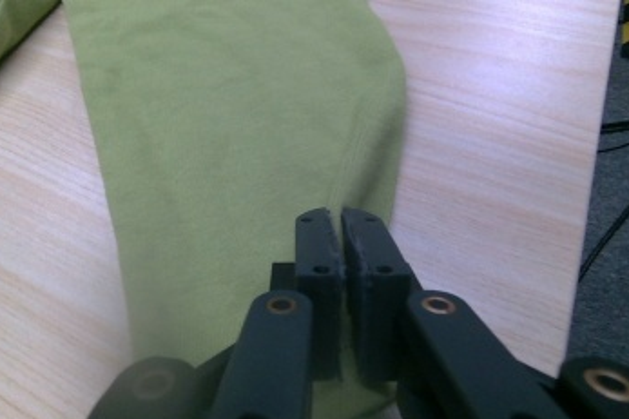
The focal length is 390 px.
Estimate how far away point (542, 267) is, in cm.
11.5
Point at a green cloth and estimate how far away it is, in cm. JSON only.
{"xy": [245, 91], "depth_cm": 15.0}
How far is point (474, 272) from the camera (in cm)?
11.5
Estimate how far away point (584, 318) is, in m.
0.767
